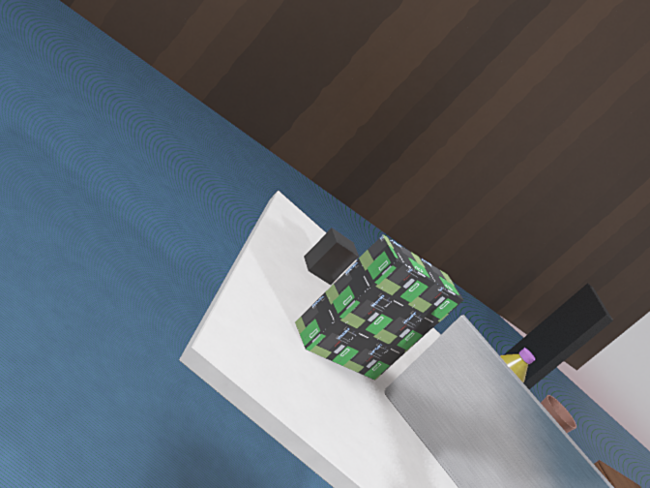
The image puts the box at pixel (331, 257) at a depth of one hundred forty-four centimetres.
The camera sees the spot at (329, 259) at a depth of one hundred forty-five centimetres.
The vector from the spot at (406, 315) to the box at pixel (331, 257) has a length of twenty-seven centimetres.
